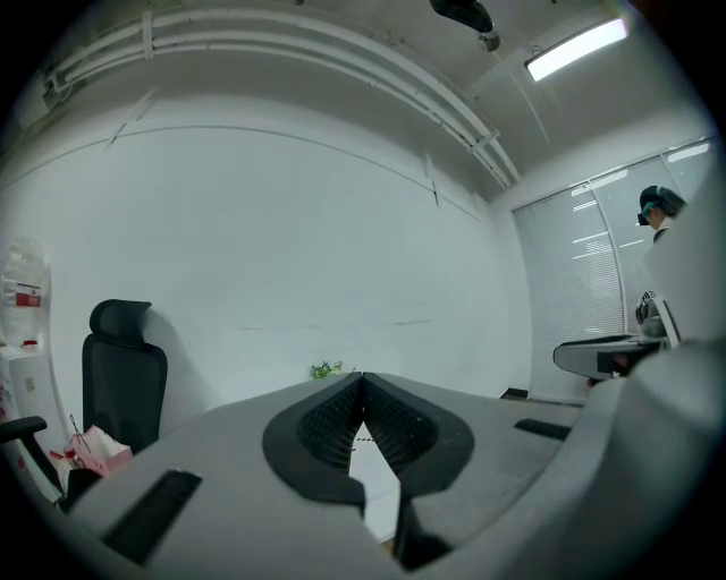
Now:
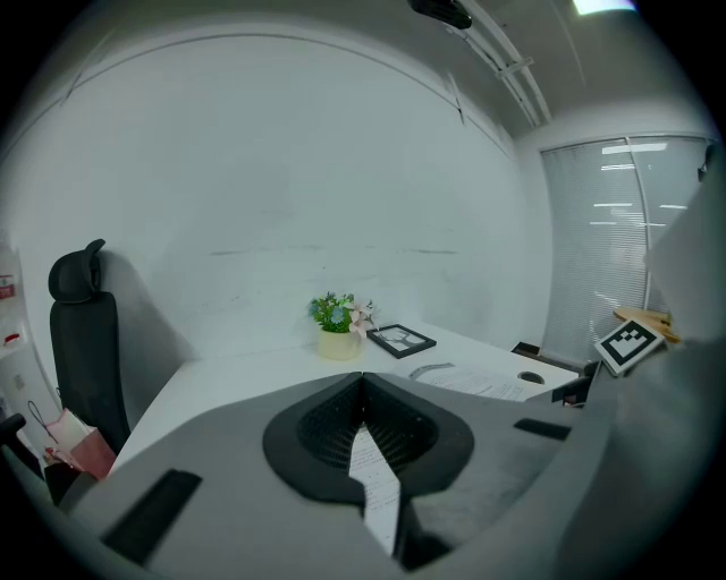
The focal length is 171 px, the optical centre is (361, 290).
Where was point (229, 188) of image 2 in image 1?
[256, 281]
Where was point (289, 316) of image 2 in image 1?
[295, 376]
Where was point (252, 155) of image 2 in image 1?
[272, 256]
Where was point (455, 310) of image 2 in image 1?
[431, 369]
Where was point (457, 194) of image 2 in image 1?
[429, 272]
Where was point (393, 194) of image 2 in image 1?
[374, 282]
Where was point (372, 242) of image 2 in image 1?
[358, 321]
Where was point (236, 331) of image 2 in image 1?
[255, 384]
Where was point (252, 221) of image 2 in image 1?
[272, 307]
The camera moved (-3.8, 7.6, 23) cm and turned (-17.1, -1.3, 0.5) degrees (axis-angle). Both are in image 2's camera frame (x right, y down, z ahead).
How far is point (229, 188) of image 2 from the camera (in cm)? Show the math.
Match in image 1: (256, 281)
Lens distortion: too large to triangulate
Depth ~ 38.4 cm
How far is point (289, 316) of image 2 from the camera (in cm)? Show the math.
Match in image 1: (295, 376)
Lens distortion: too large to triangulate
Depth ~ 50.7 cm
